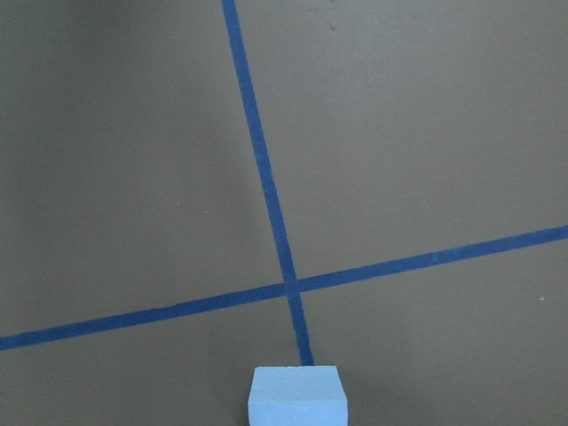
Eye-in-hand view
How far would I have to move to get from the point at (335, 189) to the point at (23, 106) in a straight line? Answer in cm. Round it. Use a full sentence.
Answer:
A straight line from the point at (335, 189) to the point at (23, 106) would be 24 centimetres long.
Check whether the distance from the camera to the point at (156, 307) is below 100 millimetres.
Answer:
no
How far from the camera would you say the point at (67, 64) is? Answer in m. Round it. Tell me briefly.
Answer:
The point at (67, 64) is at a depth of 0.31 metres.
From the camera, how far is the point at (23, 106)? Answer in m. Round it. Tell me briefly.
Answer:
The point at (23, 106) sits 0.31 metres from the camera.
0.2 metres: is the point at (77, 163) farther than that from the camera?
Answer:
yes
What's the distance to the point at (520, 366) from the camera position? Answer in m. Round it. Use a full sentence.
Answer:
The point at (520, 366) appears at a camera distance of 0.30 metres.
